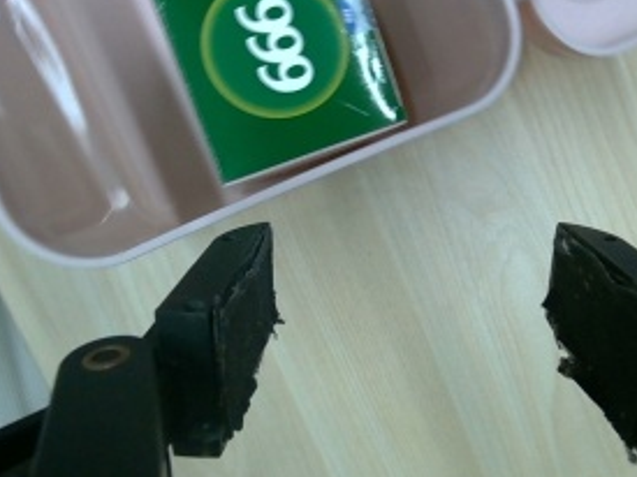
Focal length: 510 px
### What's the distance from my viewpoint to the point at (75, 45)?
It's about 10.2 in away.

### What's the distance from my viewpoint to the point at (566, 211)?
It's about 11.2 in away.

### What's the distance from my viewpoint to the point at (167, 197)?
It's about 10.4 in away.

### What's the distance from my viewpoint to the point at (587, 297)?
It's about 3.2 in away.

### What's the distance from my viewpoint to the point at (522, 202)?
It's about 11.1 in away.

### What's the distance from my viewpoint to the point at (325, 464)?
It's about 11.1 in away.

